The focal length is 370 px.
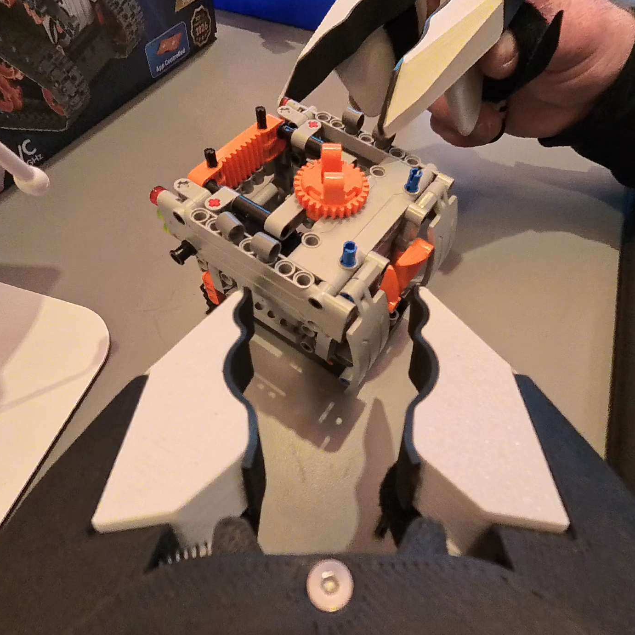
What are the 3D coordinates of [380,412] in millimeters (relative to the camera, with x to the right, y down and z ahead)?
(35, 54, 205)

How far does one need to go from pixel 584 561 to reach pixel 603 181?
36.5 centimetres

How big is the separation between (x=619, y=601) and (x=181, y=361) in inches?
3.72

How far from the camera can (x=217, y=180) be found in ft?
0.515

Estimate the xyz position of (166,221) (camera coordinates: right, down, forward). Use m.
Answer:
(-0.060, -0.038, 0.153)

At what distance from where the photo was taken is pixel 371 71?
0.212m

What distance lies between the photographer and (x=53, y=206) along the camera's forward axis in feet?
0.876

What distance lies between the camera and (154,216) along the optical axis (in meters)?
0.268

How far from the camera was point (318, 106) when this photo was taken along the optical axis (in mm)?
340

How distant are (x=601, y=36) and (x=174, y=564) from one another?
28.6 centimetres

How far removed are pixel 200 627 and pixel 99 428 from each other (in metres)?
0.047

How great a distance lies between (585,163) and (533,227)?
0.343 feet

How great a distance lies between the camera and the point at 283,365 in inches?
8.53

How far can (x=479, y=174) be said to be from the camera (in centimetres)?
30.7

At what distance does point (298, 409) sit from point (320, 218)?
10.8 centimetres

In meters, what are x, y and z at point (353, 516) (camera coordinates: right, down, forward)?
(0.018, 0.098, 0.179)

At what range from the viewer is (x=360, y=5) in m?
0.187

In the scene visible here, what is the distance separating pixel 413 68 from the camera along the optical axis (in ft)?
0.482
